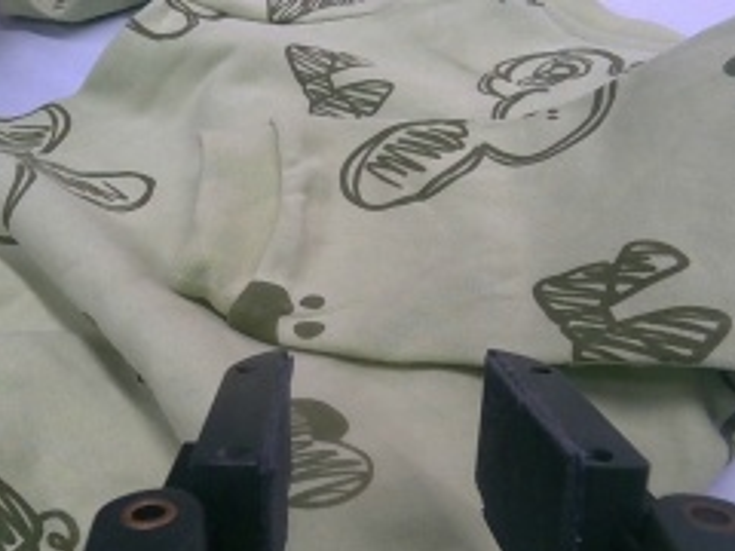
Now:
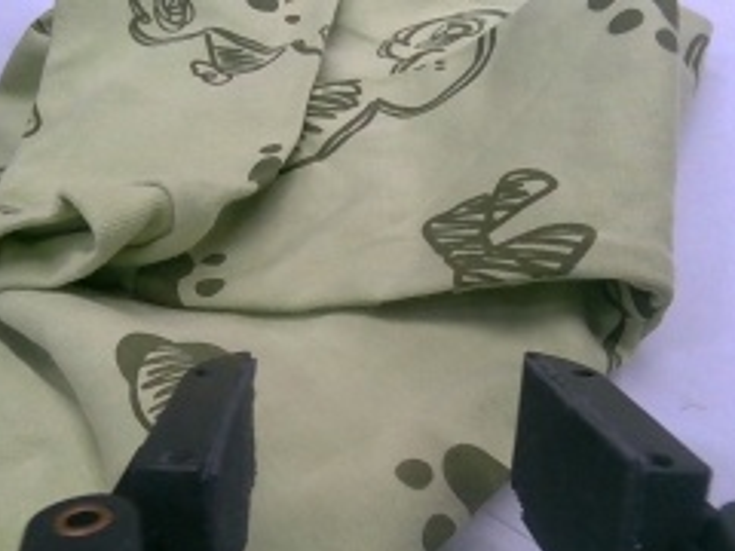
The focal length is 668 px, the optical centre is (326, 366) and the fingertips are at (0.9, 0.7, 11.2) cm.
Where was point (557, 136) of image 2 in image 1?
[687, 209]
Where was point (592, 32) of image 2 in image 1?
[728, 98]
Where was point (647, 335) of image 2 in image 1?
out of view
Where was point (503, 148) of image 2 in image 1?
[625, 214]
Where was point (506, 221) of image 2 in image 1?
[631, 296]
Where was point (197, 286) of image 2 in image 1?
[296, 327]
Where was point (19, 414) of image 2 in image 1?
[110, 448]
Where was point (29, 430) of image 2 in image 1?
[119, 466]
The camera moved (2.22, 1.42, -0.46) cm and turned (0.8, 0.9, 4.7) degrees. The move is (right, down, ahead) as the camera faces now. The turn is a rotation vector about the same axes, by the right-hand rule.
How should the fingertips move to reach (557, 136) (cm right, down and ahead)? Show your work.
Same point in image 1: (687, 209)
Lens distortion: small
Without the rotation = (687, 209) rotated by (-0.8, -0.9, -4.7) degrees = (659, 192)
Disparity in x = 659 - 557 = 102 px
Pixels from centre = 659 - 326 = 333 px
Depth = (focal length × move right - pixels from centre × move ahead) / disparity = (668 × 2.22 - 333 × (-0.46)) / 102 = (1482.96 - (-153.18)) / 102 = 1636.14 / 102 = 16.0 cm
Right of the camera = (x - centre x) × depth / focal length = (557 - 326) × 16.0 / 668 = 5.5 cm
Down from the camera = (y - centre y) × depth / focal length = (136 - 366) × 16.0 / 668 = -5.5 cm
Offset = (right, down, depth) - fingertips = (5.5, -5.5, 16.0) - (0.9, 0.7, 11.2) = (4.6, -6.2, 4.8) cm
Between the fingers? no
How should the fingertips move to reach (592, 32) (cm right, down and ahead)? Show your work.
Same point in image 1: (728, 98)
Lens distortion: small
Without the rotation = (728, 98) rotated by (-0.8, -0.9, -4.7) degrees = (689, 80)
Disparity in x = 689 - 592 = 97 px
Pixels from centre = 689 - 326 = 363 px
Depth = (focal length × move right - pixels from centre × move ahead) / disparity = (668 × 2.22 - 363 × (-0.46)) / 97 = (1482.96 - (-166.98)) / 97 = 1649.94 / 97 = 17.0 cm
Right of the camera = (x - centre x) × depth / focal length = (592 - 326) × 17.0 / 668 = 6.8 cm
Down from the camera = (y - centre y) × depth / focal length = (32 - 366) × 17.0 / 668 = -8.5 cm
Offset = (right, down, depth) - fingertips = (6.8, -8.5, 17.0) - (0.9, 0.7, 11.2) = (5.9, -9.2, 5.8) cm
Between the fingers? no
